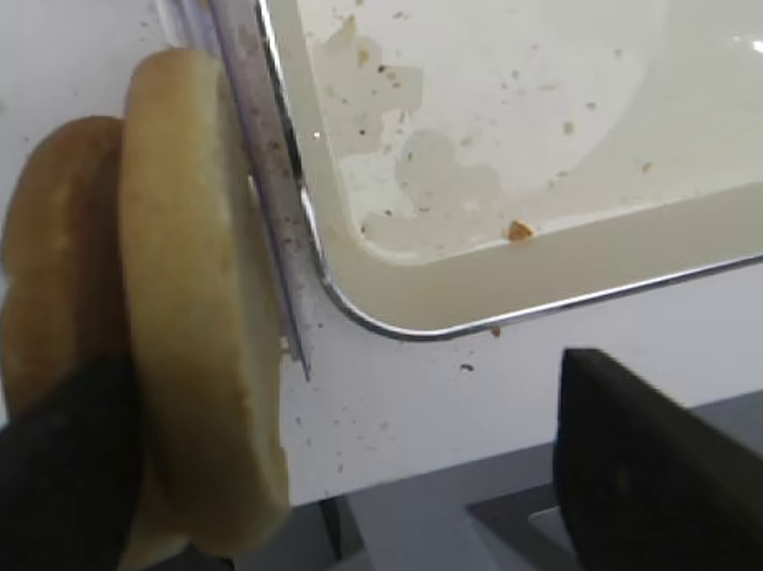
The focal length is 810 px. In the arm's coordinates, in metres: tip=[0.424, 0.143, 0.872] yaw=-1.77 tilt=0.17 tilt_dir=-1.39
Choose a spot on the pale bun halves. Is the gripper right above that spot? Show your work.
Pale bun halves: pixel (154, 379)
Spot straight below the gripper: (286, 222)
Error right in the image ≈ -0.028 m
Error up in the image ≈ 0.007 m, ignoring height (the point only appears below the landing spot because of the viewpoint)
Image right, in the arm's axes = (cos(yaw), sin(yaw)) = (cos(-1.77), sin(-1.77)) = (-0.198, -0.980)
Image up, in the arm's axes = (-sin(yaw), cos(yaw)) = (0.980, -0.198)
Move = error right × image right + error up × image up = -0.028 × (-0.198, -0.980) + 0.007 × (0.980, -0.198) = (0.012, 0.026) m
Goal = tip + move = (0.424, 0.143) + (0.012, 0.026) = (0.436, 0.169) m
Distance to move = √(0.012² + 0.026²) = 0.029 m
Lined up (within 0.02 m)? 0.029 ≥ 0.02, so no
